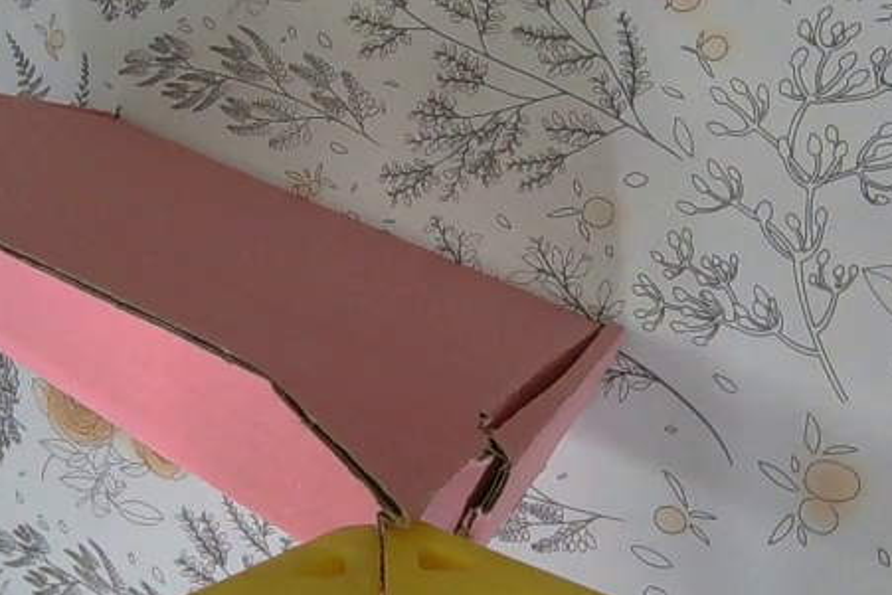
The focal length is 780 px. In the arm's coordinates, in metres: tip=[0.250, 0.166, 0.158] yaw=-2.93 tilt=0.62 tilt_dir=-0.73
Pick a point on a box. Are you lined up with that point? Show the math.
Box: at (186, 267)
Where the gripper would land if it went straight down: (437, 512)
Offset right in the image ≈ -0.055 m
Offset up in the image ≈ 0.038 m
Image right, in the arm's axes = (cos(yaw), sin(yaw)) = (cos(-2.93), sin(-2.93)) = (-0.978, -0.210)
Image up, in the arm's axes = (-sin(yaw), cos(yaw)) = (0.210, -0.978)
Move = offset right · image right + offset up · image up = -0.055 · (-0.978, -0.210) + 0.038 · (0.210, -0.978) = (0.062, -0.026) m
New position = tip + move = (0.250, 0.166) + (0.062, -0.026) = (0.312, 0.140) m
Length of the move = √(0.062² + (-0.026)²) = 0.067 m
Lined up (within 0.02 m)? 0.067 ≥ 0.02, so no
